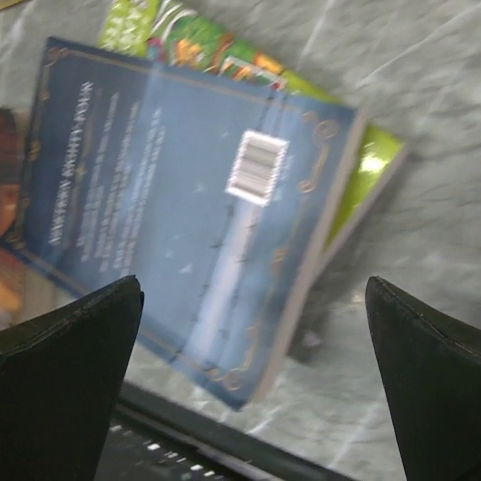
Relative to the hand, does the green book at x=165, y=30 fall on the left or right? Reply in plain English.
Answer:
Left, I think.
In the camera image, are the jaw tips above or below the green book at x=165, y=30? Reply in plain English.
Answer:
The jaw tips appear below the green book at x=165, y=30 in the camera image.
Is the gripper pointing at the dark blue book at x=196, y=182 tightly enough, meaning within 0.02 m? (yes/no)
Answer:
no
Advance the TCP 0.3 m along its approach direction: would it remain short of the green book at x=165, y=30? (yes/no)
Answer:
no
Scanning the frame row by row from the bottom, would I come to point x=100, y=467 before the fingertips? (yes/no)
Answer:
Yes.
